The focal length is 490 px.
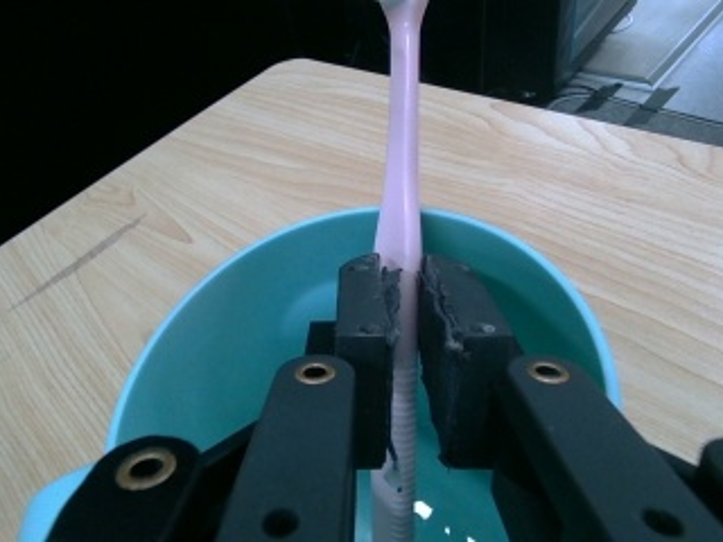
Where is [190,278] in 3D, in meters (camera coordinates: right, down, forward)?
(-0.091, 0.004, 0.262)

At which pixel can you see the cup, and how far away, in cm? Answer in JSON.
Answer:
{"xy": [213, 328], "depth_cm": 11.3}

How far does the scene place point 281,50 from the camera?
1100mm

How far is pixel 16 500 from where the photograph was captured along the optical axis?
19.6cm

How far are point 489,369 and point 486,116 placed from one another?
26.1 cm

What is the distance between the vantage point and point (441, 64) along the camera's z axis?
4.208 ft

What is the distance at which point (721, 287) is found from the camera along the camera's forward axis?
0.630 ft

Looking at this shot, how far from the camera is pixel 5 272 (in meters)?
0.303

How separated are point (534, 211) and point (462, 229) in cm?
16.6

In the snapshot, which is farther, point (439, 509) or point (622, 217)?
point (622, 217)

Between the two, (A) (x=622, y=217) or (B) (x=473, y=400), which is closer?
(B) (x=473, y=400)

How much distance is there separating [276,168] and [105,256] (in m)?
0.116

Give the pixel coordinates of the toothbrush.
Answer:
[401, 170]

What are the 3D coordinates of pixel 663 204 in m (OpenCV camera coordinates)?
(0.140, -0.031, 0.227)

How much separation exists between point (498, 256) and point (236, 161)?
0.275 metres

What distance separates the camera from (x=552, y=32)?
122.3 cm

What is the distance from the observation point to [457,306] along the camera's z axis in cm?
8.3

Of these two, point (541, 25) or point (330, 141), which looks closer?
point (330, 141)

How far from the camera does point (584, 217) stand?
0.760 feet
